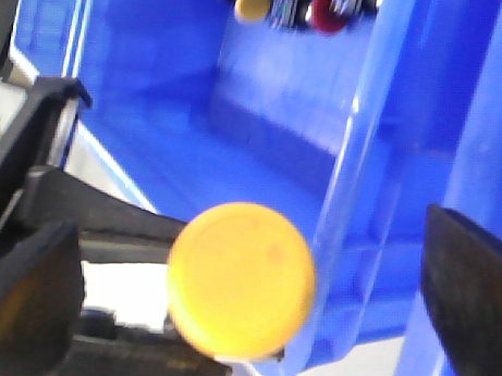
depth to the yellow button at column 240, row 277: 0.140 m.
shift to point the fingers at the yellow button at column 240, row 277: 0.003 m to the left, 0.019 m down.
